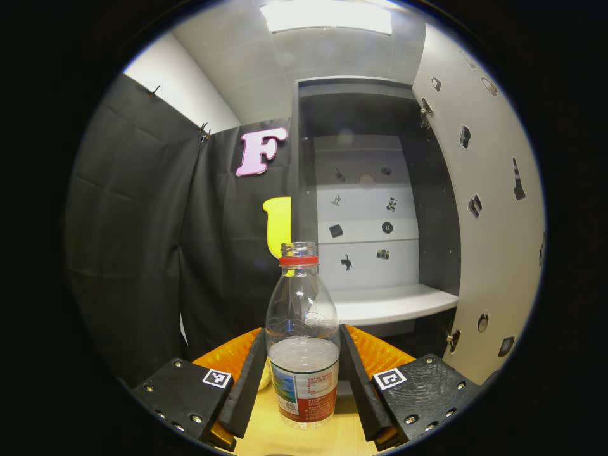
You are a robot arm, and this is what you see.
extra depth of the open cabinet near (371, 208) over the surface at (392, 100) ... 24.3 centimetres.
camera depth of the surface at (343, 263) ... 67.2 centimetres.
distance camera to the surface at (257, 182) ... 93.2 centimetres.
range to the surface at (210, 102) ... 181.1 centimetres.
depth reading for the surface at (139, 221) ... 69.8 centimetres.
the surface at (340, 85) depth from viewpoint ... 43.5 centimetres.
the surface at (272, 183) z-depth ... 91.7 centimetres.
